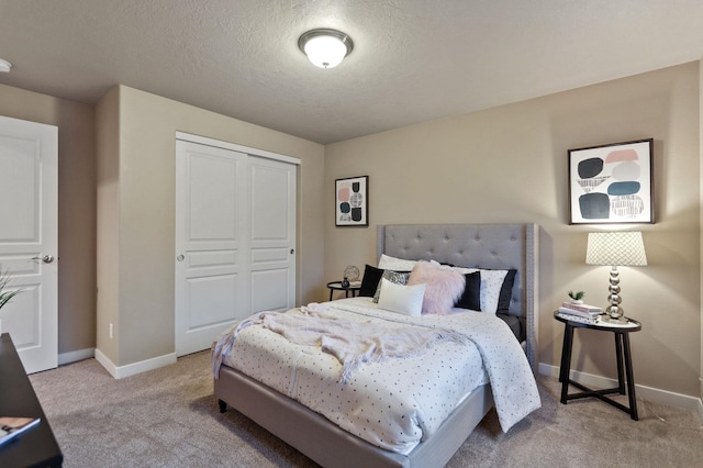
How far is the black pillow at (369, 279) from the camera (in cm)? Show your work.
Endpoints: (374, 266), (367, 297)
True span ~ 31.3 cm
Span in pixels = sqrt((374 - 367)**2 + (297 - 266)**2) = 32 px
Focal length ~ 340 px
Depth = focal length * true span / span in pixels = 340 * 31.3 / 32 = 332.6 cm
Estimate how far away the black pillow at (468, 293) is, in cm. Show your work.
Endpoints: (476, 270), (475, 311)
True span ~ 33.2 cm
Span in pixels = sqrt((476 - 475)**2 + (311 - 270)**2) = 41 px
Depth = focal length * true span / span in pixels = 340 * 33.2 / 41 = 275.3 cm
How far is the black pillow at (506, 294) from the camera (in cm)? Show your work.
Endpoints: (511, 268), (501, 314)
True span ~ 39.9 cm
Span in pixels = sqrt((511 - 501)**2 + (314 - 268)**2) = 47 px
Depth = focal length * true span / span in pixels = 340 * 39.9 / 47 = 288.6 cm
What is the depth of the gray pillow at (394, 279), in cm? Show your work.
Endpoints: (374, 302), (410, 272)
True span ~ 41.6 cm
Span in pixels = sqrt((410 - 374)**2 + (302 - 272)**2) = 47 px
Depth = focal length * true span / span in pixels = 340 * 41.6 / 47 = 300.9 cm
